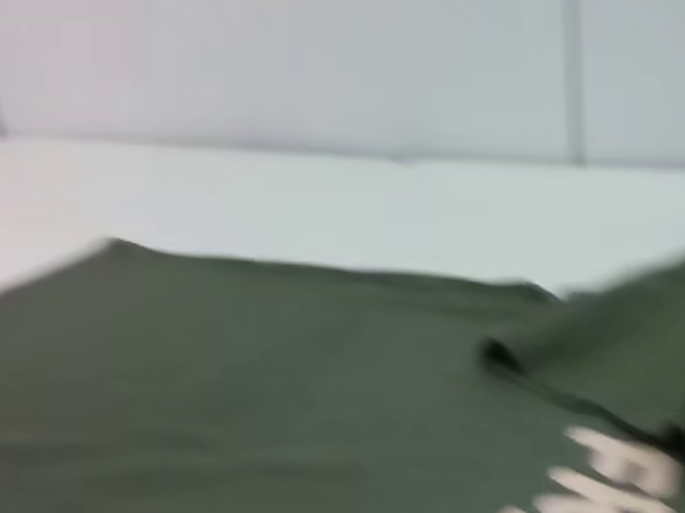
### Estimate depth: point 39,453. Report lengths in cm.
Roughly 52.6 centimetres.

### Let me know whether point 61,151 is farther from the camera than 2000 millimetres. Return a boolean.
False

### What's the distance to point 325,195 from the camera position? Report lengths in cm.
Roughly 96.6 centimetres.

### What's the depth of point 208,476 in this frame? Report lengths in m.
Close to 0.483 metres.

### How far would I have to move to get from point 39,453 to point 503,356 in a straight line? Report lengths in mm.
I get 248 millimetres.

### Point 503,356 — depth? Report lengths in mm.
I'd say 561 millimetres.

